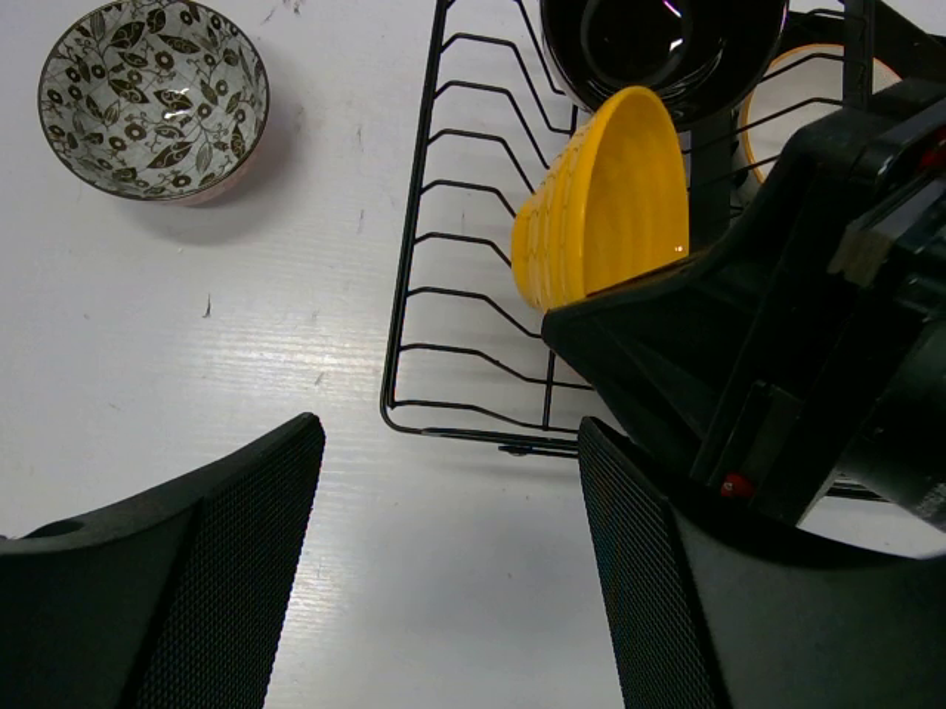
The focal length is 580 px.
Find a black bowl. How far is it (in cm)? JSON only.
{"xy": [701, 52], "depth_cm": 28.9}
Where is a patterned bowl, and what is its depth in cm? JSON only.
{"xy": [155, 84], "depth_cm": 34.5}
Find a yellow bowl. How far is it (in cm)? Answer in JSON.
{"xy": [606, 220], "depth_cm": 25.3}
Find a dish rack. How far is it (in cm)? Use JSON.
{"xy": [494, 163], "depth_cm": 38.0}
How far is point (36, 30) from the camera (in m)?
0.361
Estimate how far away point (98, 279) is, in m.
0.344
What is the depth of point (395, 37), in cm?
38.4
